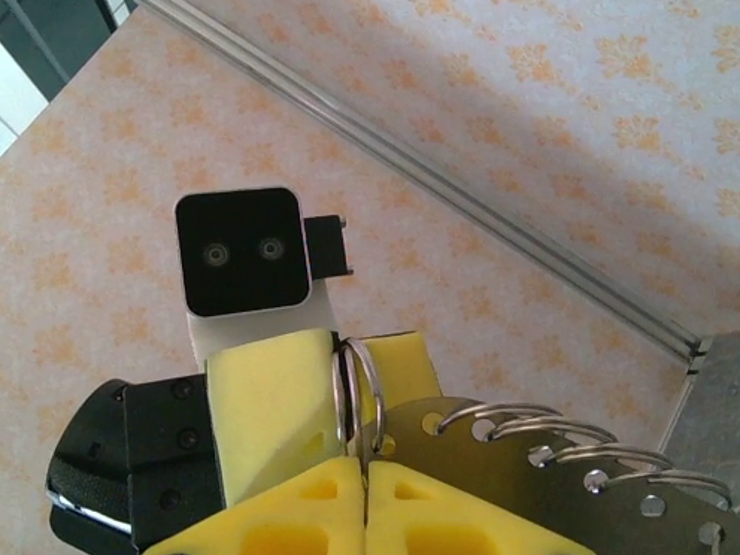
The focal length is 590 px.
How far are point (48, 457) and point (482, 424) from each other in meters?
0.753

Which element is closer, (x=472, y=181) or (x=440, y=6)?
(x=440, y=6)

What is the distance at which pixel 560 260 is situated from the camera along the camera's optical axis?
0.823m

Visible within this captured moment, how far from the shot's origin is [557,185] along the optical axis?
705mm

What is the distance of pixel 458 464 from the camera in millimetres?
102

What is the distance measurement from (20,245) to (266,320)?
70.2cm

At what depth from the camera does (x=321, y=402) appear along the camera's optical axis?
0.103 meters

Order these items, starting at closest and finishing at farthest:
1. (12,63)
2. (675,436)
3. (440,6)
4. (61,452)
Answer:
(61,452), (440,6), (675,436), (12,63)

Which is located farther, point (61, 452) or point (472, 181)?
point (472, 181)

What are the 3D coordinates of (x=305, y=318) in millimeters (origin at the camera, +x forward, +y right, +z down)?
(196, -22, 14)

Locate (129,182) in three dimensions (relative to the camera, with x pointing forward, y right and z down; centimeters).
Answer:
(78.7, -32.6, -12.8)

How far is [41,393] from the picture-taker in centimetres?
71.9

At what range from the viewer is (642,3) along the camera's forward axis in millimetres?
439

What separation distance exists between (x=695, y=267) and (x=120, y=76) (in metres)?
0.798

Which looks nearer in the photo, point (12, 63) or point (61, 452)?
point (61, 452)

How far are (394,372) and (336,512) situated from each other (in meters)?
0.046

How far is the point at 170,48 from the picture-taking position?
832mm

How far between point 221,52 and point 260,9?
11.7 cm

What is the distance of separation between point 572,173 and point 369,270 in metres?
0.293

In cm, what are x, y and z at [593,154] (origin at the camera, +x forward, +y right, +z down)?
(61.9, 23.8, -13.2)

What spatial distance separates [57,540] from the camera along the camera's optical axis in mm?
688

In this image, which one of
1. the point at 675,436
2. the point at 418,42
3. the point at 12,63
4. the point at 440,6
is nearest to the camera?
the point at 440,6

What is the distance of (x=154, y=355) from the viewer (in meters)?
0.746
